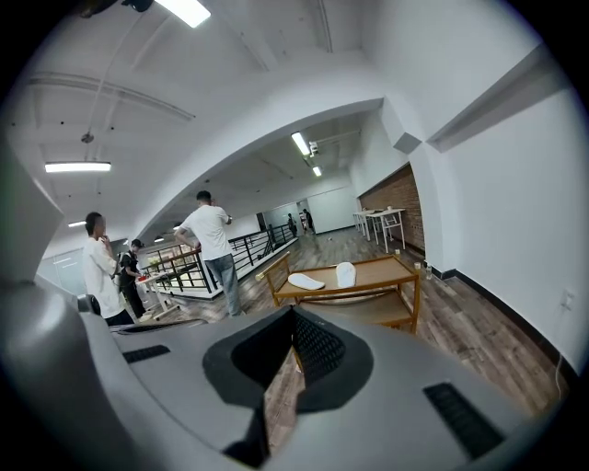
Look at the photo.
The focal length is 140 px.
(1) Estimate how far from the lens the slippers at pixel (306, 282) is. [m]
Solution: Estimated at 0.674 metres.
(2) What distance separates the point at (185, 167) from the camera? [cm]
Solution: Looks like 200.0 centimetres.
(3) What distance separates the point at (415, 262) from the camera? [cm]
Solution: That's 164.6 centimetres.
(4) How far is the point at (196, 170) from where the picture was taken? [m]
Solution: It's 1.912 metres away.
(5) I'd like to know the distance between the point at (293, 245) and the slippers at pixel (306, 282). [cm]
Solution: The distance is about 505.3 centimetres.
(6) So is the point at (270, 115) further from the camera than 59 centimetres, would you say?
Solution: yes
